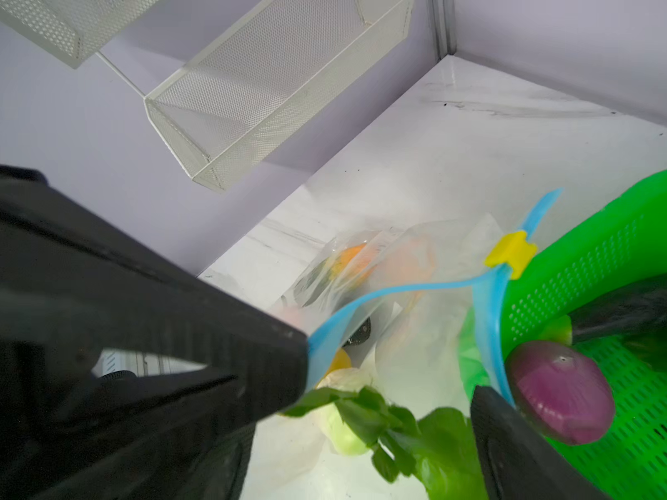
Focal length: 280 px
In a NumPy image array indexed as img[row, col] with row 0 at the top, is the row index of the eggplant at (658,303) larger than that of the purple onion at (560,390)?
No
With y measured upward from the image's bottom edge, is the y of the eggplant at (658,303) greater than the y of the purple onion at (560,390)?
Yes
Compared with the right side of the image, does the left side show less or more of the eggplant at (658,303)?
Less
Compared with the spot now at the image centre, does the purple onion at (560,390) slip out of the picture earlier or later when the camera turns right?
Later
